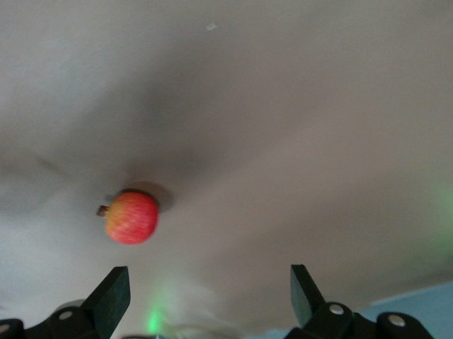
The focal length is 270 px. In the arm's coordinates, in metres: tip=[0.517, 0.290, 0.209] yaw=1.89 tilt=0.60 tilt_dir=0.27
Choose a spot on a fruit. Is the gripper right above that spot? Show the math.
Fruit: pixel (131, 215)
Going straight down, the gripper lands at: (222, 104)
Offset right in the image ≈ -0.130 m
Offset up in the image ≈ -0.147 m
Image right, in the arm's axes = (cos(yaw), sin(yaw)) = (cos(1.89), sin(1.89)) = (-0.314, 0.949)
Image up, in the arm's axes = (-sin(yaw), cos(yaw)) = (-0.949, -0.314)
Move = offset right × image right + offset up × image up = -0.130 × (-0.314, 0.949) + (-0.147) × (-0.949, -0.314) = (0.180, -0.077) m
Goal = tip + move = (0.517, 0.290) + (0.180, -0.077) = (0.697, 0.213) m
Distance to move = √(0.180² + (-0.077)²) = 0.196 m
Lined up (within 0.02 m)? 0.196 ≥ 0.02, so no
